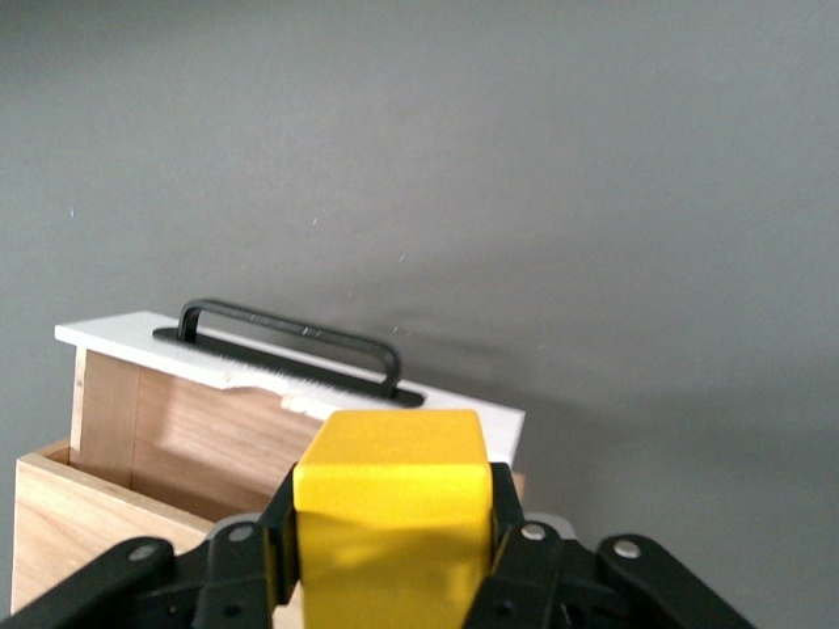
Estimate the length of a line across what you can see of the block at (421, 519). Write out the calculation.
Physical span ~ 4.9 cm
Opposite edges: (298, 519), (489, 519)
Span in pixels = 489 - 298 = 191 px
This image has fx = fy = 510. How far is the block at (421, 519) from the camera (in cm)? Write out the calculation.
Distance = focal length * physical span / span in pixels = 510 * 4.9 / 191 = 13.1 cm
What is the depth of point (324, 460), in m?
0.13
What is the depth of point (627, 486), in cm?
44.2
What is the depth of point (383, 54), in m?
0.44
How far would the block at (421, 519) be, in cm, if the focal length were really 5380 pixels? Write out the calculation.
Distance = focal length * physical span / span in pixels = 5380 * 4.9 / 191 = 138.0 cm
